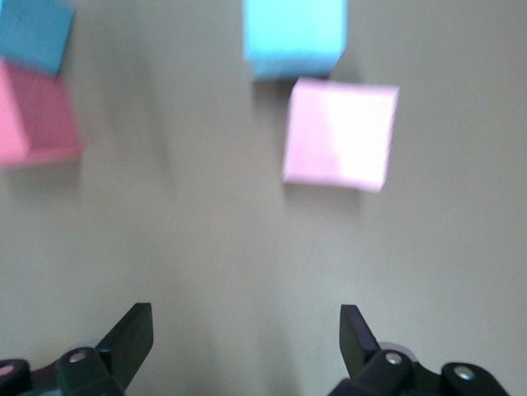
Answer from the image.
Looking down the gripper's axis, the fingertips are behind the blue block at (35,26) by 7.4 cm.
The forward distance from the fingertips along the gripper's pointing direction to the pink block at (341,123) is 4.6 cm.
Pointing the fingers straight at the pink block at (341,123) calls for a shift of 5.8 cm right and 10.8 cm up.
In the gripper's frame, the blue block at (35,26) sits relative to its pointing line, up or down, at 17.9 cm up.
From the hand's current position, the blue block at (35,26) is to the left.
